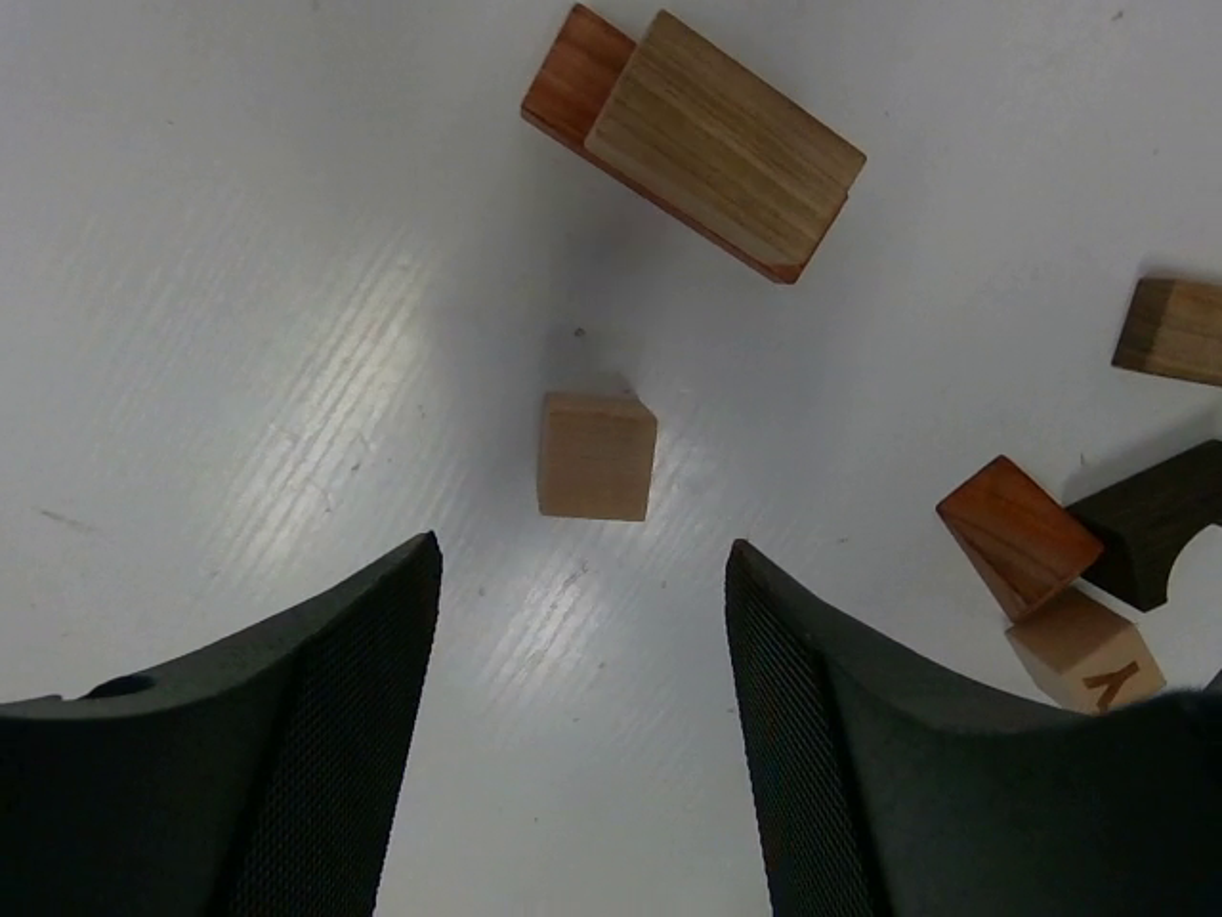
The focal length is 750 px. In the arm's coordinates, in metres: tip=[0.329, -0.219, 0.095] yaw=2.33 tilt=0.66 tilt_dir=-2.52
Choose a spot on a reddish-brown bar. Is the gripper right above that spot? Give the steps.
Reddish-brown bar: pixel (573, 79)
Spot straight below the gripper: (566, 481)
Offset right in the image ≈ 0.002 m
Offset up in the image ≈ 0.104 m
Image right, in the arm's axes = (cos(yaw), sin(yaw)) = (cos(2.33), sin(2.33)) = (-0.688, 0.725)
Image up, in the arm's axes = (-sin(yaw), cos(yaw)) = (-0.725, -0.688)
Move = offset right × image right + offset up × image up = 0.002 × (-0.688, 0.725) + 0.104 × (-0.725, -0.688) = (-0.077, -0.070) m
New position = tip + move = (0.329, -0.219) + (-0.077, -0.070) = (0.252, -0.289) m
Length of the move = √((-0.077)² + (-0.070)²) = 0.104 m
Lined up (within 0.02 m)? 0.104 ≥ 0.02, so no
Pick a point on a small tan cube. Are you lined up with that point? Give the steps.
Small tan cube: pixel (596, 457)
Spot straight below the gripper: (566, 481)
Offset right in the image ≈ 0.008 m
Offset up in the image ≈ 0.007 m
Image right, in the arm's axes = (cos(yaw), sin(yaw)) = (cos(2.33), sin(2.33)) = (-0.688, 0.725)
Image up, in the arm's axes = (-sin(yaw), cos(yaw)) = (-0.725, -0.688)
Move = offset right × image right + offset up × image up = 0.008 × (-0.688, 0.725) + 0.007 × (-0.725, -0.688) = (-0.011, 0.001) m
New position = tip + move = (0.329, -0.219) + (-0.011, 0.001) = (0.318, -0.218) m
Length of the move = √((-0.011)² + 0.001²) = 0.011 m
Lined up (within 0.02 m)? 0.011 < 0.02, so yes
